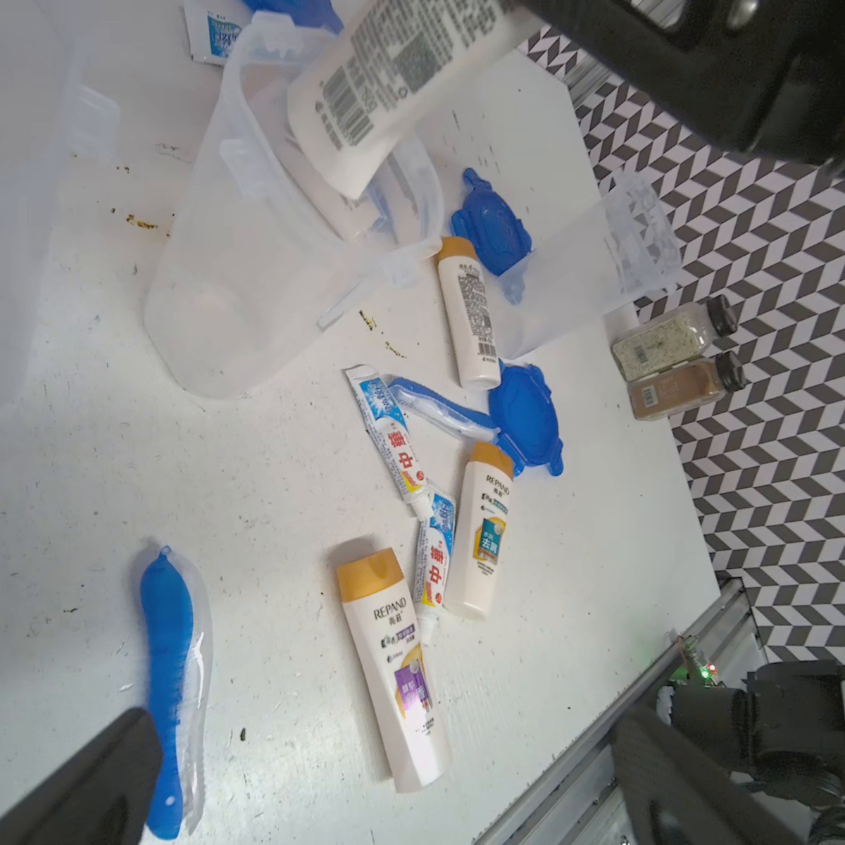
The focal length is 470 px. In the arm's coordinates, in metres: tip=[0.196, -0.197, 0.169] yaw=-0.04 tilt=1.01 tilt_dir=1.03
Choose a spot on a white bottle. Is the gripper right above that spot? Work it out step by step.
White bottle: at (377, 603)
Where the gripper would land: (166, 683)
Gap right in the picture ≈ 0.106 m
Gap up in the picture ≈ 0.034 m
Picture right, in the arm's axes = (cos(yaw), sin(yaw)) = (cos(-0.04), sin(-0.04)) = (0.999, -0.040)
Picture up, in the arm's axes = (-sin(yaw), cos(yaw)) = (0.040, 0.999)
Move = gap right * picture right + gap up * picture up = 0.106 * (0.999, -0.040) + 0.034 * (0.040, 0.999) = (0.107, 0.030) m
Target = tip + move = (0.196, -0.197) + (0.107, 0.030) = (0.303, -0.167) m
Length of the move = sqrt(0.107^2 + 0.030^2) = 0.111 m
Lined up (within 0.02 m)? 0.111 >= 0.02, so no
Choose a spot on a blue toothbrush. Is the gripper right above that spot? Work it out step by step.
Blue toothbrush: at (166, 600)
Where the gripper would land: (166, 683)
Gap right in the picture ≈ -0.005 m
Gap up in the picture ≈ 0.031 m
Picture right, in the arm's axes = (cos(yaw), sin(yaw)) = (cos(-0.04), sin(-0.04)) = (0.999, -0.040)
Picture up, in the arm's axes = (-sin(yaw), cos(yaw)) = (0.040, 0.999)
Move = gap right * picture right + gap up * picture up = -0.005 * (0.999, -0.040) + 0.031 * (0.040, 0.999) = (-0.004, 0.031) m
Target = tip + move = (0.196, -0.197) + (-0.004, 0.031) = (0.192, -0.166) m
Length of the move = sqrt((-0.004)^2 + 0.031^2) = 0.031 m
Lined up (within 0.02 m)? 0.031 >= 0.02, so no
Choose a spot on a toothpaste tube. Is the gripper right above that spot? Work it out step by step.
Toothpaste tube: at (382, 415)
Where the gripper would land: (166, 683)
Gap right in the picture ≈ 0.119 m
Gap up in the picture ≈ 0.149 m
Picture right, in the arm's axes = (cos(yaw), sin(yaw)) = (cos(-0.04), sin(-0.04)) = (0.999, -0.040)
Picture up, in the arm's axes = (-sin(yaw), cos(yaw)) = (0.040, 0.999)
Move = gap right * picture right + gap up * picture up = 0.119 * (0.999, -0.040) + 0.149 * (0.040, 0.999) = (0.125, 0.144) m
Target = tip + move = (0.196, -0.197) + (0.125, 0.144) = (0.321, -0.053) m
Length of the move = sqrt(0.125^2 + 0.144^2) = 0.191 m
Lined up (within 0.02 m)? 0.191 >= 0.02, so no
